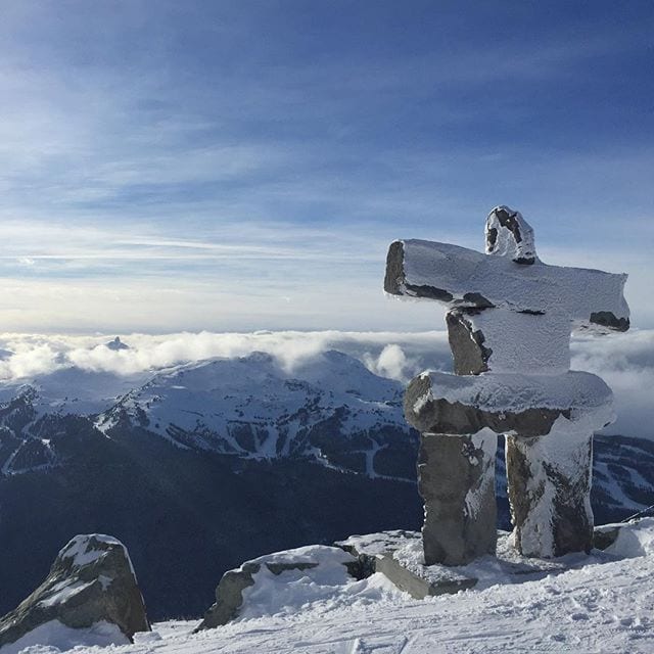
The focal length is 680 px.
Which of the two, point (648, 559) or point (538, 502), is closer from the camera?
point (648, 559)

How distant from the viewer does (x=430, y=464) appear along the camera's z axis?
10453mm

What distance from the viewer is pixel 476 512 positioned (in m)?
10.4

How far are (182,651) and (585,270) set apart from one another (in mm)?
8157

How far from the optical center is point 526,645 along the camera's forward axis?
16.1 ft

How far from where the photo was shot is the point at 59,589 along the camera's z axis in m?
11.0

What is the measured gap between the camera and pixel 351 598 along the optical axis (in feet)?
32.7

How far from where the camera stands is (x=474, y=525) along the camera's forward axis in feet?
34.0

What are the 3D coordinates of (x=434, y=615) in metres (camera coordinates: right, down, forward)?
(0.95, 2.54, 5.96)

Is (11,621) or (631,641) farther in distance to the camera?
(11,621)

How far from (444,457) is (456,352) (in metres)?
1.75

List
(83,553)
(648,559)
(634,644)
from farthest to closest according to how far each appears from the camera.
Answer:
(83,553) → (648,559) → (634,644)

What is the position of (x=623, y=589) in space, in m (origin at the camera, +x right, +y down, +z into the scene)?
(2.65, 2.34, 6.05)

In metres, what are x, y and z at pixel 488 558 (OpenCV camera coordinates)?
(2.48, 3.55, 10.41)

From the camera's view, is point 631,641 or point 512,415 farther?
point 512,415

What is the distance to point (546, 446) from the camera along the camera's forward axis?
34.9 ft

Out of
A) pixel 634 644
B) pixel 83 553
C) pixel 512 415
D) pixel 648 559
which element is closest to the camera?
pixel 634 644

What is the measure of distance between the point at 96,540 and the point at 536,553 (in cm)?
759

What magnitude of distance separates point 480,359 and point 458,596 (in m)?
4.13

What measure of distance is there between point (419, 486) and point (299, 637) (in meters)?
4.80

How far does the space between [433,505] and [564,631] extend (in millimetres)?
5318

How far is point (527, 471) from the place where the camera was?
10.9 m

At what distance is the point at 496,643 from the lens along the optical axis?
196 inches
